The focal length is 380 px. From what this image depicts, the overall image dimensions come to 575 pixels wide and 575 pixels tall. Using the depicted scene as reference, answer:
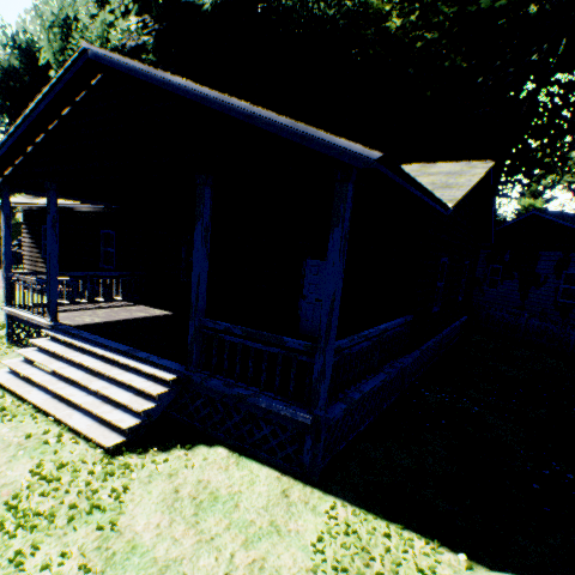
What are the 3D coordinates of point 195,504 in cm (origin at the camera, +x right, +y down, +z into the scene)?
(-121, 287, 473)

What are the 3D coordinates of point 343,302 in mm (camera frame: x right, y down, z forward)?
(1453, 470, 10571)

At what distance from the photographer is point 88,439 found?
595 cm

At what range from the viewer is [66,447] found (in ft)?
18.5

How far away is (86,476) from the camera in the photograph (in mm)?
5000

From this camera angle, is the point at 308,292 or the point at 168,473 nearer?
the point at 168,473

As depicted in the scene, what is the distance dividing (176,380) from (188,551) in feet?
10.5

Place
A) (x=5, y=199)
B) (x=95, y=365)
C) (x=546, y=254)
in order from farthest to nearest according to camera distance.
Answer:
(x=546, y=254), (x=5, y=199), (x=95, y=365)

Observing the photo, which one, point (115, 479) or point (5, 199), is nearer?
point (115, 479)

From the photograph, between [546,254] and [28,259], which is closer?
[28,259]

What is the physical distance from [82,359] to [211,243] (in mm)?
6345

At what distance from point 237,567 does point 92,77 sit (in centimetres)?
879

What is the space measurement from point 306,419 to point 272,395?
724mm

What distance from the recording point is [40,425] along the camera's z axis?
6.07 m

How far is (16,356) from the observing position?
9.49 meters

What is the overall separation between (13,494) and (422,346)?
9.69 meters

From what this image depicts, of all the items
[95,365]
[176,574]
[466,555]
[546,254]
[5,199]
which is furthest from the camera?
[546,254]

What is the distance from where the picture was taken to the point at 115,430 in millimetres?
6004

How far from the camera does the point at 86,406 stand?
6307 mm

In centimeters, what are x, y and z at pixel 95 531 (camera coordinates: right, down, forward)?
(-223, 283, 405)

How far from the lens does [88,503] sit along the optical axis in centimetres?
444

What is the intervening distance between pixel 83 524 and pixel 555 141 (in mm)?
27310

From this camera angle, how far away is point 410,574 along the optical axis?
13.5ft
